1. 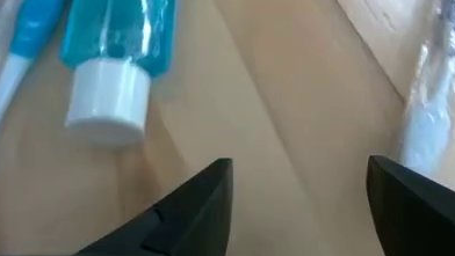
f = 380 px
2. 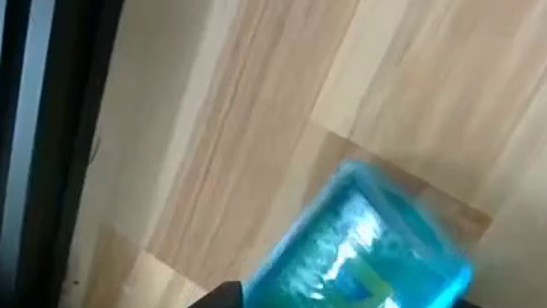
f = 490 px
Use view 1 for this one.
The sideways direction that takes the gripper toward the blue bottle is left.
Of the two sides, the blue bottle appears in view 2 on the right.
